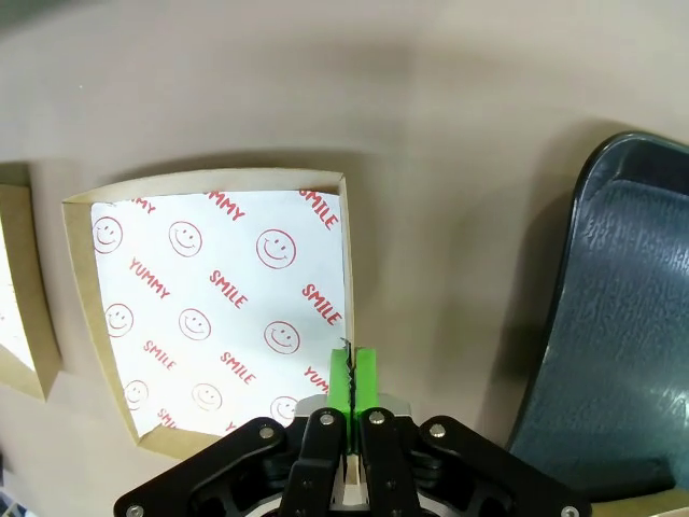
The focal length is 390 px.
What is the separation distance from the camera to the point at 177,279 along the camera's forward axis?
0.156m

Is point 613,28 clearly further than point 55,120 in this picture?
No

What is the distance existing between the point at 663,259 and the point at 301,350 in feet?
0.572

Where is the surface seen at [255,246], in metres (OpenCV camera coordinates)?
(-0.036, -0.008, 0.148)

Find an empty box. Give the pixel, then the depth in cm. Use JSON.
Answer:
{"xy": [216, 303], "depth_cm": 15.8}

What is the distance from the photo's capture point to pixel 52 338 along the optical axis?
202mm

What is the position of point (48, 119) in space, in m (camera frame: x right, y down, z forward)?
(-0.163, -0.081, 0.156)

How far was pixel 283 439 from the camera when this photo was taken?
0.093 meters

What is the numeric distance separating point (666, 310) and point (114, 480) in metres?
0.398

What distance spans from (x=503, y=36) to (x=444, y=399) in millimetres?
166

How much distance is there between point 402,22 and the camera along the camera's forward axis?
130 millimetres

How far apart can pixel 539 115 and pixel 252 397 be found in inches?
6.93

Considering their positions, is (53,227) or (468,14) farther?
(53,227)

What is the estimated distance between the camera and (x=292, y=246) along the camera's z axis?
5.79 inches

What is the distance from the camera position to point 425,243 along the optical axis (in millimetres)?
158

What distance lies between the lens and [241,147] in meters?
0.153

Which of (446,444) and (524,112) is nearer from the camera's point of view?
(446,444)

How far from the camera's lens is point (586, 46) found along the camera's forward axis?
12.2 centimetres
